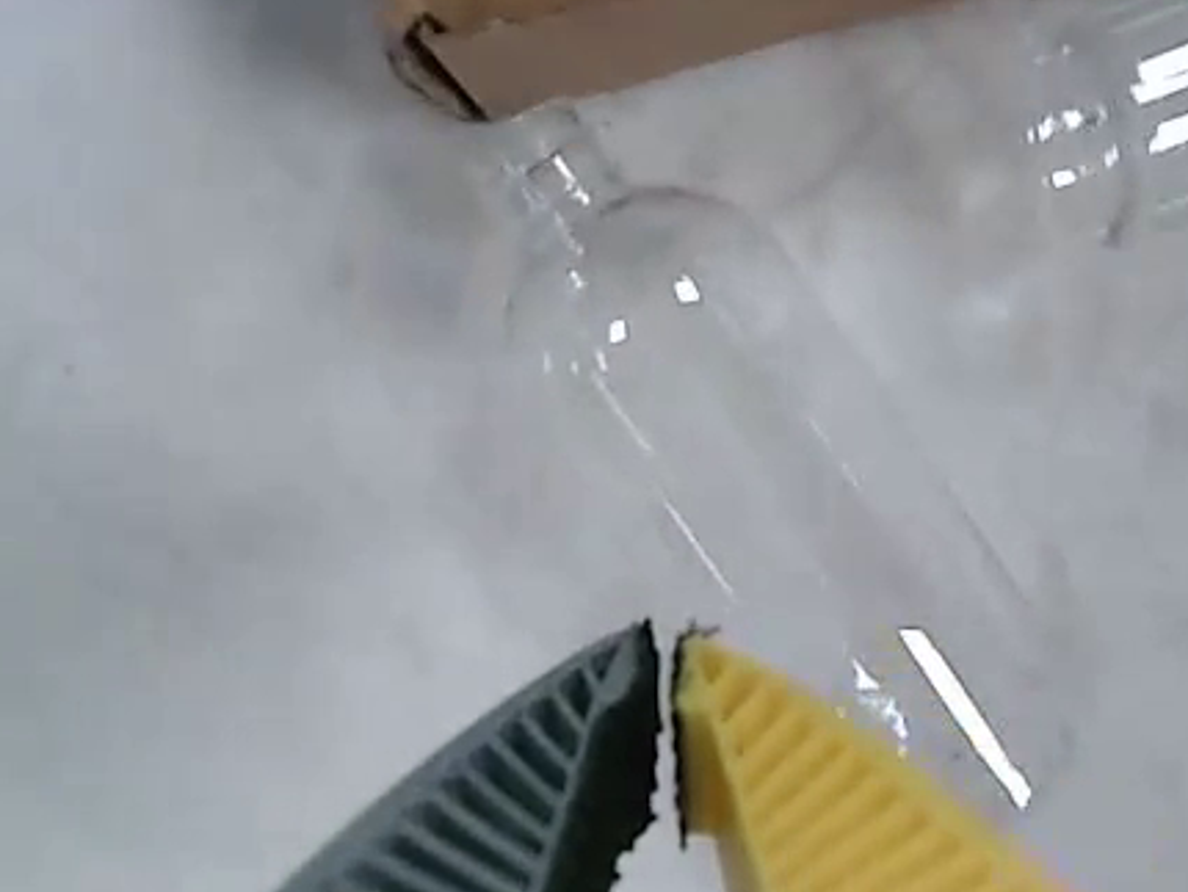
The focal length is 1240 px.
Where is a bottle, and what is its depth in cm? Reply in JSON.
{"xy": [708, 396], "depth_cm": 19.7}
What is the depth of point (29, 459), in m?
0.192
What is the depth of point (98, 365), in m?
0.192
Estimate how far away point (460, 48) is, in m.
0.146
